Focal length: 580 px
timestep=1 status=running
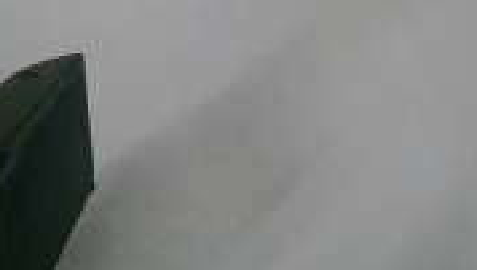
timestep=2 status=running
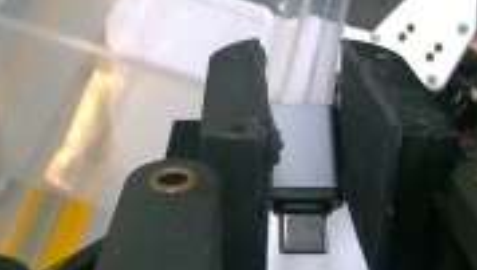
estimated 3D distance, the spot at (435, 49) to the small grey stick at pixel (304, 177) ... 25.4 centimetres
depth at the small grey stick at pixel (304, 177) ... 9.9 centimetres
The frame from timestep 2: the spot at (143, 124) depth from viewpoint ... 14.7 centimetres
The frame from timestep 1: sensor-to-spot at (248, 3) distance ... 15.9 centimetres
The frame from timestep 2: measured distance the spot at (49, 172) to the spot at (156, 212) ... 12.2 centimetres
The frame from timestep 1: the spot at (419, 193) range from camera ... 15.3 centimetres
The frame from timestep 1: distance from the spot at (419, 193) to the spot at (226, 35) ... 6.5 centimetres
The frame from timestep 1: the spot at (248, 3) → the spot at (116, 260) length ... 7.8 centimetres
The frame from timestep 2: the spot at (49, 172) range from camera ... 18.1 centimetres
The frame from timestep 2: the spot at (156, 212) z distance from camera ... 7.0 centimetres
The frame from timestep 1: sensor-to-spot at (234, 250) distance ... 13.1 centimetres
